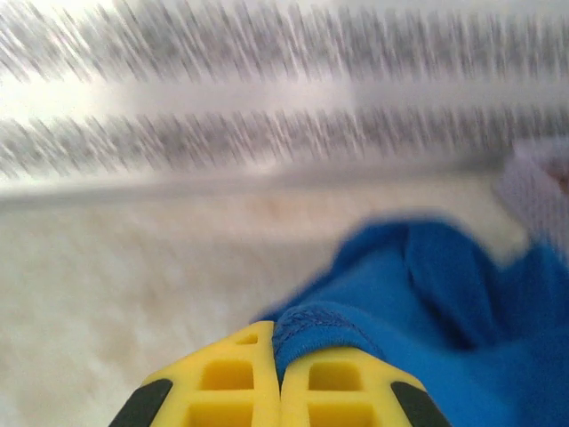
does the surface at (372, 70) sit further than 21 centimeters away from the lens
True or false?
True
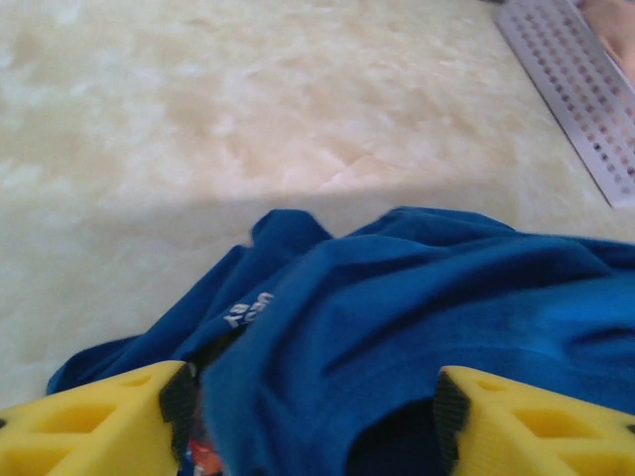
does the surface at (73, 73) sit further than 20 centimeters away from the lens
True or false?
True
